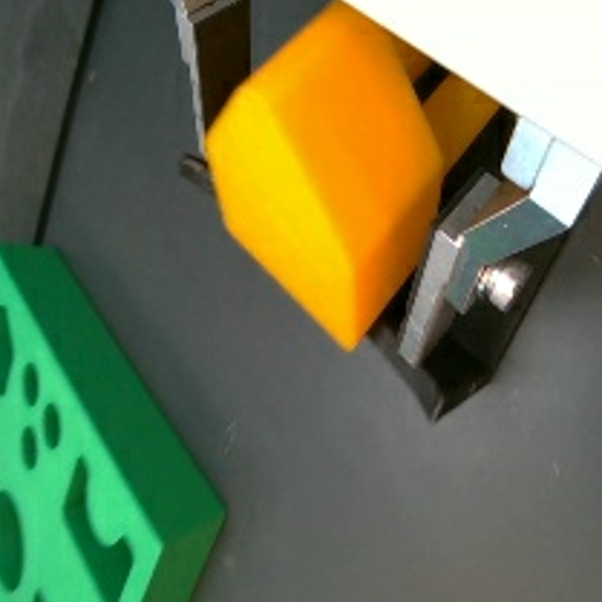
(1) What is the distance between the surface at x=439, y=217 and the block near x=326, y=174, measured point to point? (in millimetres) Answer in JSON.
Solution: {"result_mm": 29}
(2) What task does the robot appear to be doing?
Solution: Moving a block, perhaps for a shape-sorting puzzle
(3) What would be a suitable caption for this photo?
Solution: A robot gripper holds an orange block near a green board with cut-out shapes.
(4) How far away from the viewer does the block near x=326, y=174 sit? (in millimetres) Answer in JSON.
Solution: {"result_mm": 115}
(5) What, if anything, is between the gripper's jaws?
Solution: The gripper is holding a smooth orange block with angled faces.
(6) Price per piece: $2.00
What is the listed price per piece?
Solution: $2.00
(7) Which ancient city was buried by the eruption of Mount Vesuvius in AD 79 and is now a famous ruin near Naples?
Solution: The city was Pompeii.
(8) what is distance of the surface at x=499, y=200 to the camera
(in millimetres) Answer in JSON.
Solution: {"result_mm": 103}
